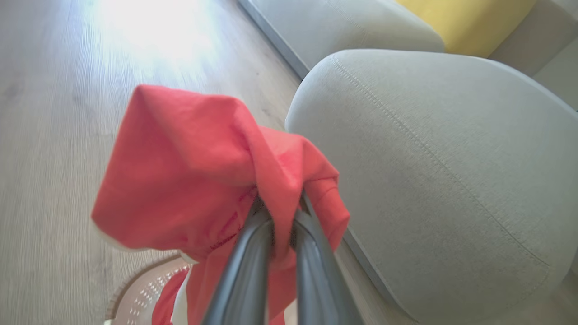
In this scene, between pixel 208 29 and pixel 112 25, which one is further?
pixel 208 29

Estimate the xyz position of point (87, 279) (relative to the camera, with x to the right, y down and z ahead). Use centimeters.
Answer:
(-35.5, 22.1, 37.6)

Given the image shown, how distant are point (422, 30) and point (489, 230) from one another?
2.736ft

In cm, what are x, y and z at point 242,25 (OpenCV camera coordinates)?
(-24.5, -71.2, 120.4)

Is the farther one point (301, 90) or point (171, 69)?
point (171, 69)

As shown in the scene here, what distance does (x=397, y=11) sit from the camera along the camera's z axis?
0.831 m

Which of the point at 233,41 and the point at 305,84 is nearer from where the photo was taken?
the point at 305,84

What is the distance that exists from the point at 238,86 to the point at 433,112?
0.672 metres

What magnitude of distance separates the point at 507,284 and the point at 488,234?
6.8cm

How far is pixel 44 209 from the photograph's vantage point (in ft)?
1.388

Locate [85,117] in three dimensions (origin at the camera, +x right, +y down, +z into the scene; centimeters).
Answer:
(-54.9, -10.5, 58.5)

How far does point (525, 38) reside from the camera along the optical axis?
89.8 cm

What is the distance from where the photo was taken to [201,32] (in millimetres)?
1043

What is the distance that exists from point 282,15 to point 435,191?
3.042ft

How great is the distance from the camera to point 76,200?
45.2cm

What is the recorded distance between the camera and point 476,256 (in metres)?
0.282

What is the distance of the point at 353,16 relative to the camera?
0.698 m

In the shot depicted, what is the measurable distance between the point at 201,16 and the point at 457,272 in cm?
141.1

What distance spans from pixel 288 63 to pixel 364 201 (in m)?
0.860

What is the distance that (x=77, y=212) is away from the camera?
43.7 centimetres

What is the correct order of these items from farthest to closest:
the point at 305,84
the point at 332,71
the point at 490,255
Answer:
1. the point at 305,84
2. the point at 332,71
3. the point at 490,255

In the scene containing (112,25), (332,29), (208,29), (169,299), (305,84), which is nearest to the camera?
(169,299)

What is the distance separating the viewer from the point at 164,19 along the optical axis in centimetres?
103.4
